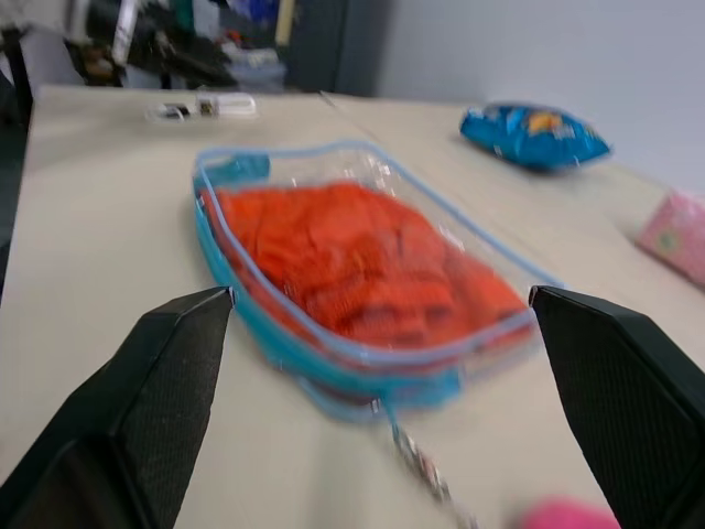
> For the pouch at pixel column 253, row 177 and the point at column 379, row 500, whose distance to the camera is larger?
pouch at pixel column 253, row 177
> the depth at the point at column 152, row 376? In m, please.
0.061
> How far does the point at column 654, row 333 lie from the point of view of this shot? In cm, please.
6.9
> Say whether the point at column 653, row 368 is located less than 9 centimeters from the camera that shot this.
Yes
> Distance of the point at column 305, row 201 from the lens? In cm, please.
32.9
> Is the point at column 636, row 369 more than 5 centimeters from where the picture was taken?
Yes
